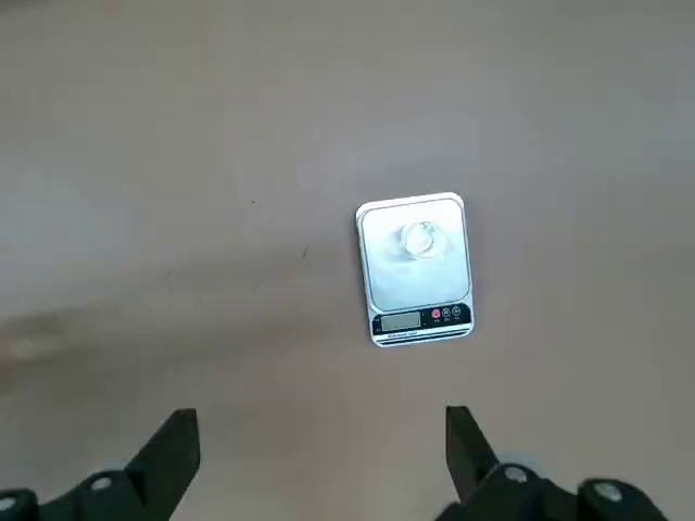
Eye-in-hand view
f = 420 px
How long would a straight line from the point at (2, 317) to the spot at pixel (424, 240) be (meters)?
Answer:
0.599 metres
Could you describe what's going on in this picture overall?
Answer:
A camera looks down at a smooth, plain beige-grey surface with a small silver digital scale that has a clear, round object on its platform. Two black gripper fingers reach in from the bottom edge, set well apart. The rest of the surface is mostly bare, with soft shadows and reflections on it.
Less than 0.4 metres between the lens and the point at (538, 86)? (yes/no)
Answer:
no
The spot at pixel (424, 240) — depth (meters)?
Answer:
0.560 metres
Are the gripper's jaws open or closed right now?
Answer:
They are wide open.
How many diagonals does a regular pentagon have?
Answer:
Five diagonals.
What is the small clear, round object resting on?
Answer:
It is resting on the silver platform of a digital scale.
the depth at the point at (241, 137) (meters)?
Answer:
0.569 metres
